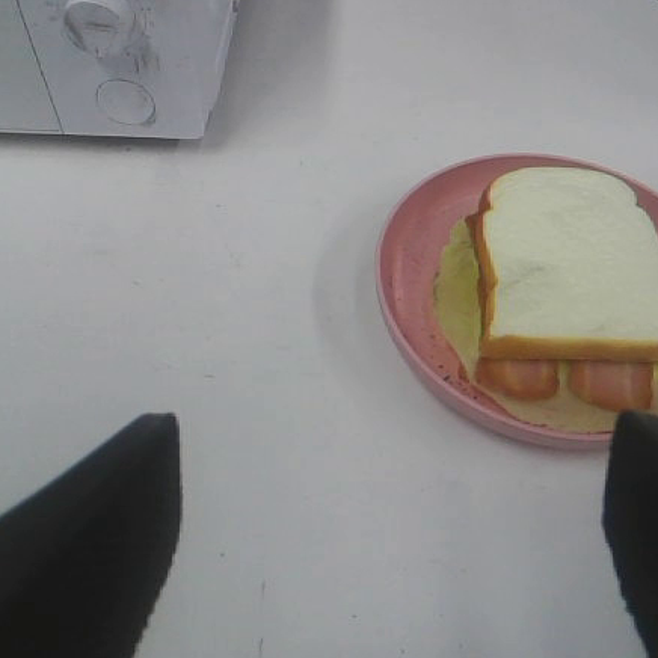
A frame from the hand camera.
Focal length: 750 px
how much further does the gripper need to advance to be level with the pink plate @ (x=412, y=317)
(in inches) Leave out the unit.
11.5
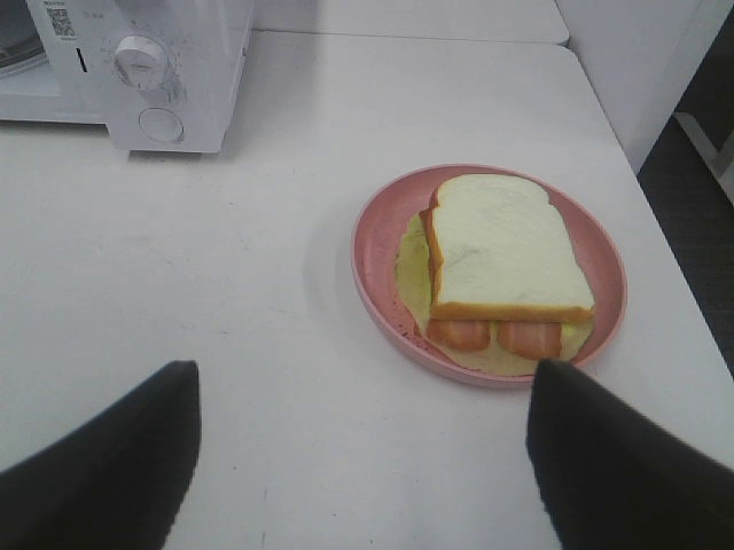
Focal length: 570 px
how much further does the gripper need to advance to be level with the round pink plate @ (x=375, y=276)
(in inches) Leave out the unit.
12.0
